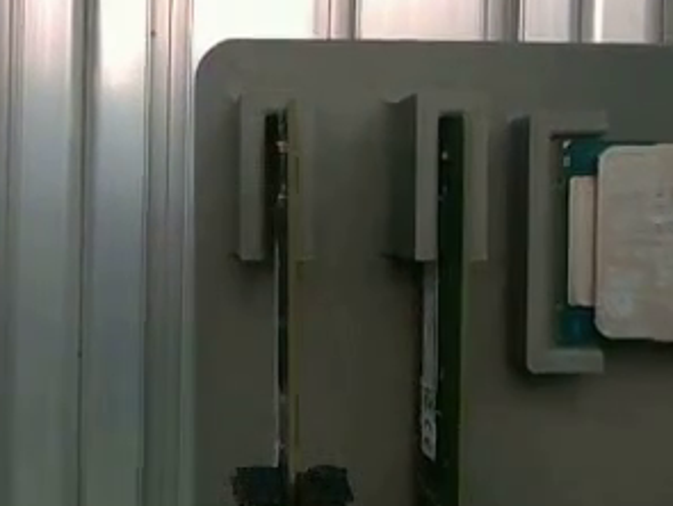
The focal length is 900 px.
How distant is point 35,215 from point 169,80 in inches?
1.78

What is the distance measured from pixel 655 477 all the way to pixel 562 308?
0.165 ft

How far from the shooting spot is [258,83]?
0.20 metres

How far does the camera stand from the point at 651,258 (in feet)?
0.68

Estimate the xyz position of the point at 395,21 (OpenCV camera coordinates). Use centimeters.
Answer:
(1.4, -5.5, 21.6)

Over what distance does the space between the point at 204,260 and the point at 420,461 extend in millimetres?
67

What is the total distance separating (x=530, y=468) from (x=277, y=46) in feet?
0.38

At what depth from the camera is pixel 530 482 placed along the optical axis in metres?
0.22

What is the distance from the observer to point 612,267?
8.11 inches

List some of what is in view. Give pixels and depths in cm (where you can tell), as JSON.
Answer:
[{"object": "grey holder", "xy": [366, 395], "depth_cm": 21.1}, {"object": "ram", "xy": [279, 283]}]

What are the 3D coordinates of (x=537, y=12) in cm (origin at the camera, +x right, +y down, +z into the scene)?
(4.8, -5.8, 22.2)

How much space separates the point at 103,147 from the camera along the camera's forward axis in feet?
0.68

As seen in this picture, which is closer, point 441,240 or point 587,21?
point 441,240

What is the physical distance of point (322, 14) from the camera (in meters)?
0.21

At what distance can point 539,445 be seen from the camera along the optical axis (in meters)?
0.22

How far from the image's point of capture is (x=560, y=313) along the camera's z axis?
8.16 inches

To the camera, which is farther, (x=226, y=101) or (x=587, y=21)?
(x=587, y=21)
